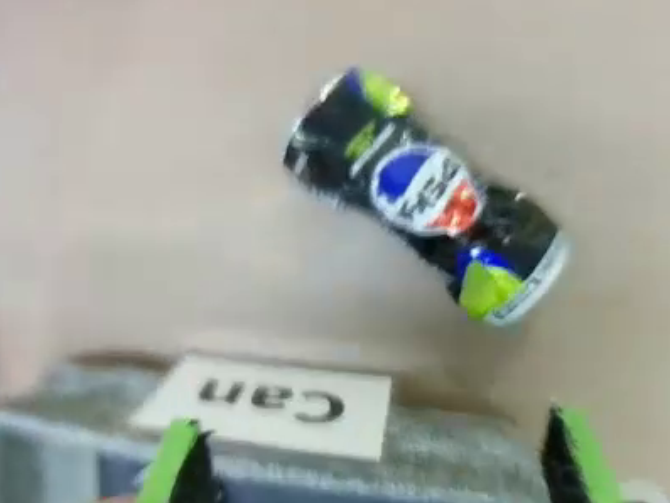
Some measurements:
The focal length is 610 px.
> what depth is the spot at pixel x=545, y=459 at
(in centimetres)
About 13.2 cm
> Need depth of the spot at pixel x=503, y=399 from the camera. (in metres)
About 0.305 m
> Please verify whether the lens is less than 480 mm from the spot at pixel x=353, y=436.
Yep
